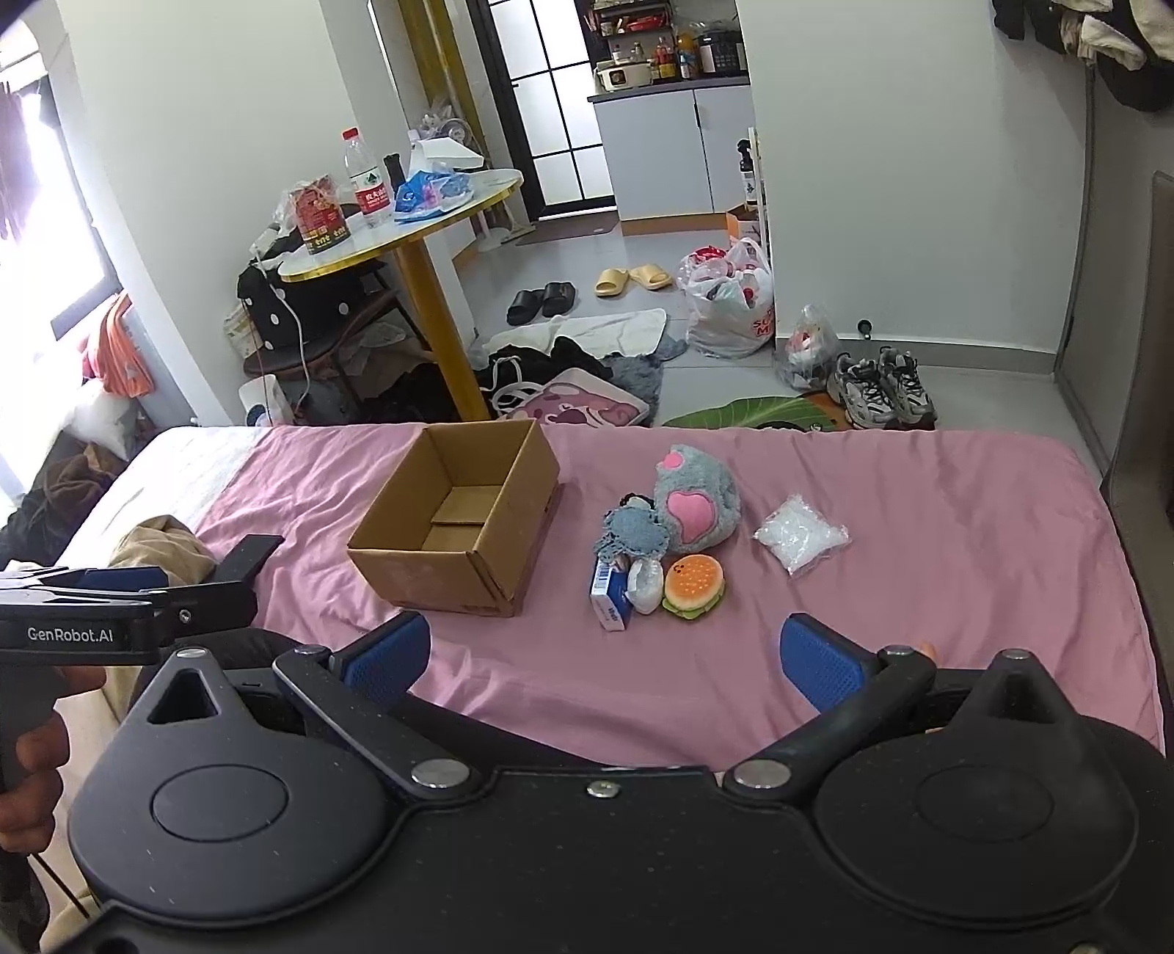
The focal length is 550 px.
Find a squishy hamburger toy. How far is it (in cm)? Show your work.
Pixel: (694, 583)
Endpoints: (689, 620), (700, 554)
Size in pixels = sqrt((700 - 689)^2 + (620 - 554)^2) = 67 px
Physical size ≈ 6.0 cm
Depth = focal length * physical size / size in pixels = 550 * 6.0 / 67 = 49.3 cm
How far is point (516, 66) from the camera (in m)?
2.408
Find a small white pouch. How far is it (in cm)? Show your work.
Pixel: (646, 583)
Endpoints: (643, 614), (647, 558)
Size in pixels = sqrt((647 - 643)^2 + (614 - 558)^2) = 56 px
Physical size ≈ 5.0 cm
Depth = focal length * physical size / size in pixels = 550 * 5.0 / 56 = 49.1 cm
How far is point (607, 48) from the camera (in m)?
2.193
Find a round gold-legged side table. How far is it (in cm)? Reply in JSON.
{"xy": [412, 235], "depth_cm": 80.6}
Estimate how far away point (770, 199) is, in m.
1.211
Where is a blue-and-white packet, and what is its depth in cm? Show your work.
Pixel: (608, 591)
Endpoints: (603, 561), (616, 631)
Size in pixels = sqrt((616 - 603)^2 + (631 - 561)^2) = 71 px
Physical size ≈ 6.3 cm
Depth = focal length * physical size / size in pixels = 550 * 6.3 / 71 = 48.8 cm
